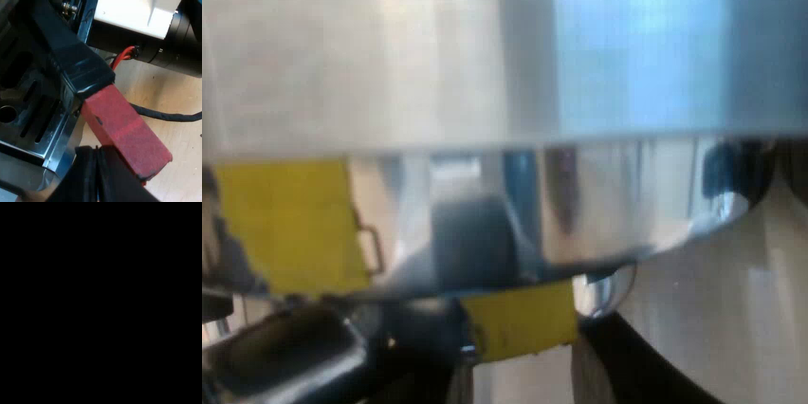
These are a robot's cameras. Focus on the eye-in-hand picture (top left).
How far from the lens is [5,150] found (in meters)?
0.239

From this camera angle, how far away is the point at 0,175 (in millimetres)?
230

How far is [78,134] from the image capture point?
11.15 inches

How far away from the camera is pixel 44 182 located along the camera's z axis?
232mm

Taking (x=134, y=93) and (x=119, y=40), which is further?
(x=134, y=93)

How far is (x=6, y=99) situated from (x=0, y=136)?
0.041 metres

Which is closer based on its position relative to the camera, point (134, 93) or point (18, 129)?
point (18, 129)

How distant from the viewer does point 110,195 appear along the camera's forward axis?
7.6 centimetres

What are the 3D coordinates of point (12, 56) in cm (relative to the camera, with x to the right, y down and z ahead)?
(-10.1, -5.1, 29.1)

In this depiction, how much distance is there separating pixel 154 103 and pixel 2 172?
21.7cm

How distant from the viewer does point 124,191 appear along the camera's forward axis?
0.253 feet

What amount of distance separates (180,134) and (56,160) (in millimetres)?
176

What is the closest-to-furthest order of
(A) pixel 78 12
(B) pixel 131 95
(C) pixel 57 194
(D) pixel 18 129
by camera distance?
(C) pixel 57 194 < (A) pixel 78 12 < (D) pixel 18 129 < (B) pixel 131 95

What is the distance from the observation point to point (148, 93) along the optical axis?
0.365m

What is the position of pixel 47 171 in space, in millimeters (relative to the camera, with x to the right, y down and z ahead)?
(-50, 66, 235)

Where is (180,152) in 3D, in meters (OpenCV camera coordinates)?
(0.100, 0.065, 0.326)

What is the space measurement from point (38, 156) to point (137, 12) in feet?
0.503

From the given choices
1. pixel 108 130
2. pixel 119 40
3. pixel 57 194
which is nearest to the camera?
pixel 57 194

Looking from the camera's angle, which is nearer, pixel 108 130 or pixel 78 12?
pixel 108 130

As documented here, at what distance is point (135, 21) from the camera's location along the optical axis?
0.184 metres

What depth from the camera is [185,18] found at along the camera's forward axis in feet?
0.630

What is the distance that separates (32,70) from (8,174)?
0.379 feet

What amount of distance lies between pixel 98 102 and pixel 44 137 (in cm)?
14.3
